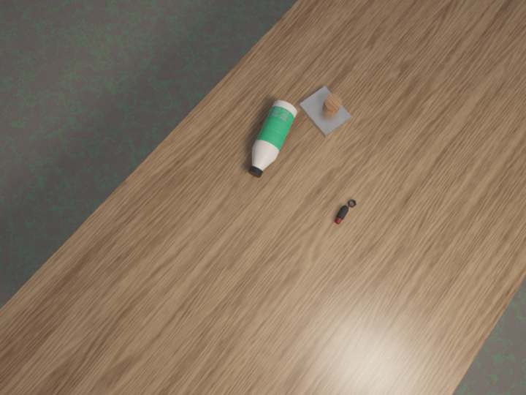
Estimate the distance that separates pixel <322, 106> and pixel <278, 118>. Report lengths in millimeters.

119 millimeters.

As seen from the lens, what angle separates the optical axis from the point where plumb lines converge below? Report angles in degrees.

12°.

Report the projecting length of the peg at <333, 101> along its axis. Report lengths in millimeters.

29 millimeters.

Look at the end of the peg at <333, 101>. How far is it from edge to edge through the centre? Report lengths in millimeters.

39 millimeters.

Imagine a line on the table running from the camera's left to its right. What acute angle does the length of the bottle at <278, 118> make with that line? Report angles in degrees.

66°.

